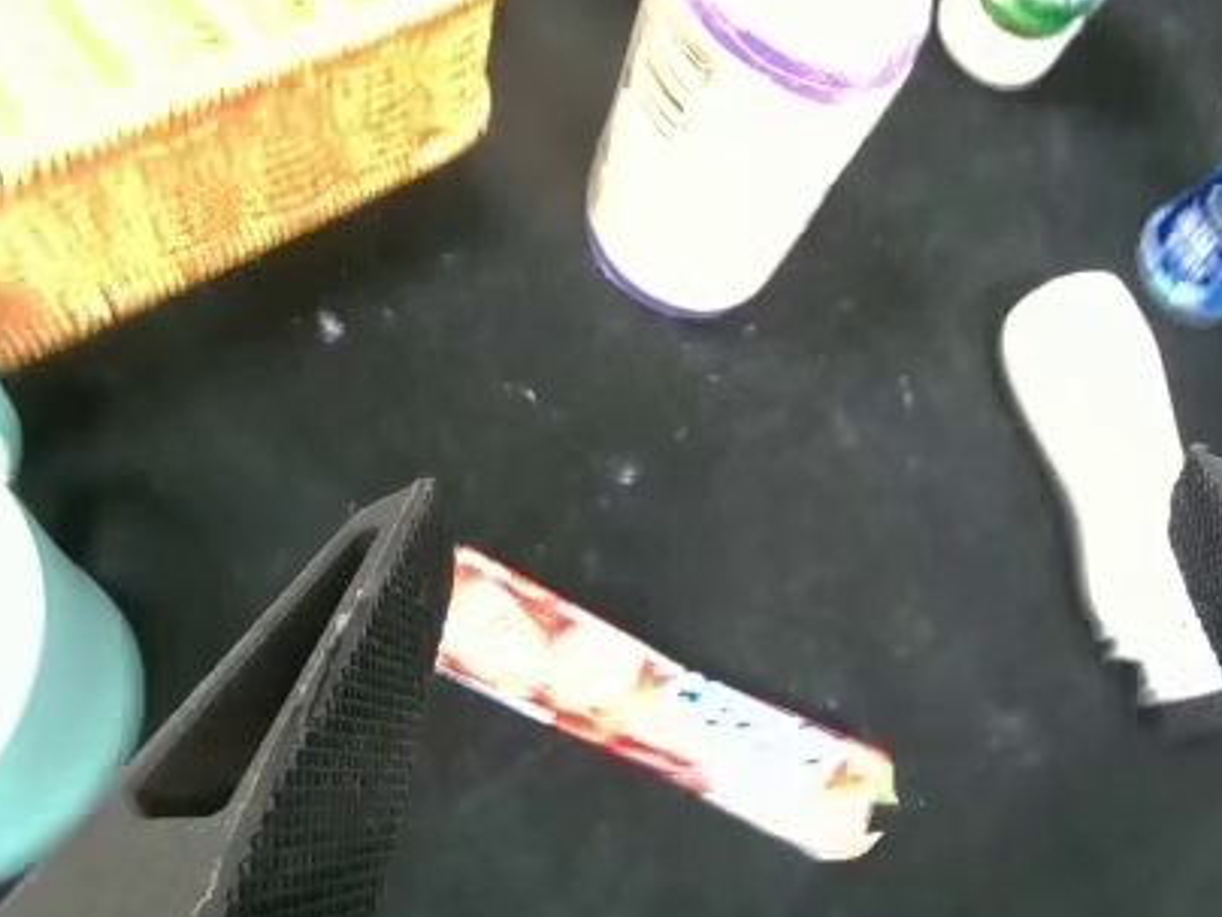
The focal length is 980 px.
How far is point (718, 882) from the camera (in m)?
0.254
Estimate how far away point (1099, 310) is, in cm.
32.3
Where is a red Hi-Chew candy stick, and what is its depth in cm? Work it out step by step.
Pixel: (530, 652)
Edges: (634, 761), (681, 666)
Apparent span = sqrt((681 - 634)^2 + (761 - 666)^2) = 106 px
True span: about 2.8 cm
Distance = focal length * true span / apparent span = 980 * 2.8 / 106 = 25.9 cm
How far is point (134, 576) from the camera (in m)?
0.234
